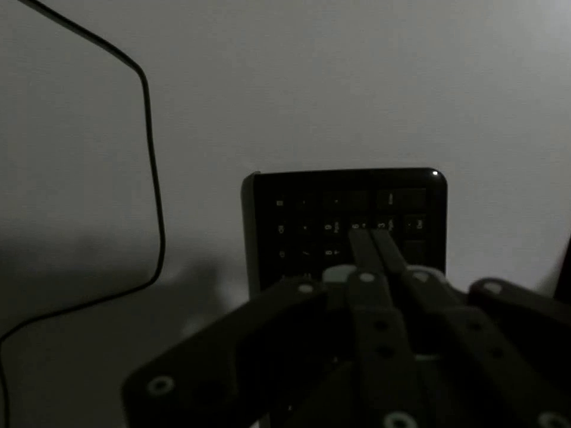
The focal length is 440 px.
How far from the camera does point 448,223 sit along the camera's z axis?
324 millimetres

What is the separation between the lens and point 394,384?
3.04 inches

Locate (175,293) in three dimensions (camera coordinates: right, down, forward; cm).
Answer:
(-9.3, 6.7, 36.9)

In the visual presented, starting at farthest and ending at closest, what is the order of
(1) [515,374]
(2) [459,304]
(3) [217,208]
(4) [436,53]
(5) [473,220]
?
(3) [217,208], (5) [473,220], (4) [436,53], (2) [459,304], (1) [515,374]

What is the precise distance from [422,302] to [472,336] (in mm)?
22

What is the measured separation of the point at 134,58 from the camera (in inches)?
13.03

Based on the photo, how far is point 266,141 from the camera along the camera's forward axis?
33.0cm

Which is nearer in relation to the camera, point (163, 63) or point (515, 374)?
point (515, 374)

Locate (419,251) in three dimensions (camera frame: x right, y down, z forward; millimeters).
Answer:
(96, 27, 314)

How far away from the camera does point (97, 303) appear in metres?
0.382

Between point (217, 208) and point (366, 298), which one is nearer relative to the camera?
point (366, 298)

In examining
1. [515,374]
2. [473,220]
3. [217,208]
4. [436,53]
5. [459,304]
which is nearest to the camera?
[515,374]

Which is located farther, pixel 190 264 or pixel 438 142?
pixel 190 264

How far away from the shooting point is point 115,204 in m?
0.359

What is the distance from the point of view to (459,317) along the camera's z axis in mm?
100

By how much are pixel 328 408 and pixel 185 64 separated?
0.298m

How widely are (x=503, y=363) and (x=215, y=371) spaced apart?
0.188ft

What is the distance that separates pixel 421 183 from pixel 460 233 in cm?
5.3

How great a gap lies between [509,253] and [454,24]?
0.551 ft

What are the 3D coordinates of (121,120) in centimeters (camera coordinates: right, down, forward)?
(-12.9, -7.4, 34.3)

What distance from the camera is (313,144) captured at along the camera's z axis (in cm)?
32.6

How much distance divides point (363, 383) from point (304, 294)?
0.041 m

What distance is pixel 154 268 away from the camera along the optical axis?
0.367m
